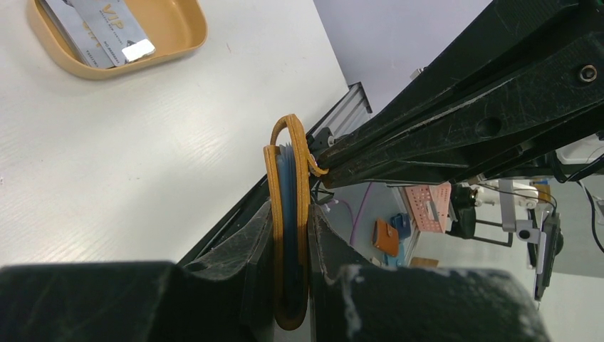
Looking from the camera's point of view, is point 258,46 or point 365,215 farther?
point 365,215

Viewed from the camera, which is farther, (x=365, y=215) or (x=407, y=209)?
(x=407, y=209)

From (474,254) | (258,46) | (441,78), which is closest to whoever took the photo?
(441,78)

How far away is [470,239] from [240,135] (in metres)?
2.51

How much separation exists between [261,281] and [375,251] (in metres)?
0.80

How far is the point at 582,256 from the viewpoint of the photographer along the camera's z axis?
2057 mm

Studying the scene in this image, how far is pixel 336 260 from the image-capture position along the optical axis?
80 millimetres

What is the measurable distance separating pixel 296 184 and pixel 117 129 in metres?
0.35

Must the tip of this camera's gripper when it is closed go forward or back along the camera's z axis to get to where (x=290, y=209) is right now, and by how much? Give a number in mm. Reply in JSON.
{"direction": "back", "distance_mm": 33}

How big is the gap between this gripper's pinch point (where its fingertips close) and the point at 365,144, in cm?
4.6

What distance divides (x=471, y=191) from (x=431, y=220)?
21.99 inches

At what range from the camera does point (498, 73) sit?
0.413 feet

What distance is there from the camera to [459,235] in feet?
8.12

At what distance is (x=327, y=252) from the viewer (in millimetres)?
85

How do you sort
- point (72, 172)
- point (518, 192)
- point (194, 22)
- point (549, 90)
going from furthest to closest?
point (518, 192) > point (194, 22) > point (72, 172) > point (549, 90)

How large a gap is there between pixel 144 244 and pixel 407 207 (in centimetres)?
83.6

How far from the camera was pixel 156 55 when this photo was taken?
1.344 feet

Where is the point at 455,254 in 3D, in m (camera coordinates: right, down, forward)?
(1.343, 0.721, 2.764)

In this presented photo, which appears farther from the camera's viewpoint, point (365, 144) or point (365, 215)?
point (365, 215)

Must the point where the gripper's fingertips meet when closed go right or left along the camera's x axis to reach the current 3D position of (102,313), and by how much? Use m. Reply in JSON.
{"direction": "left", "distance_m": 0.016}

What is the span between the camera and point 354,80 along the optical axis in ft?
2.71

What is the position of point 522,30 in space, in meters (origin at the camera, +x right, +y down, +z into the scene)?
(0.081, -0.054, 0.114)

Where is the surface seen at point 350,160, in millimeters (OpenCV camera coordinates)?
(22, -7, 156)

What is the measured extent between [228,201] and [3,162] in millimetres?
264

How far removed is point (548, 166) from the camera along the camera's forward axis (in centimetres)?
41.4

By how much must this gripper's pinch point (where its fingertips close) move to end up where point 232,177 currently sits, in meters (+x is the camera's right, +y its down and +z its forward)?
(-0.115, -0.011, 0.351)

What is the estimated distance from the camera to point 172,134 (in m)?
0.43
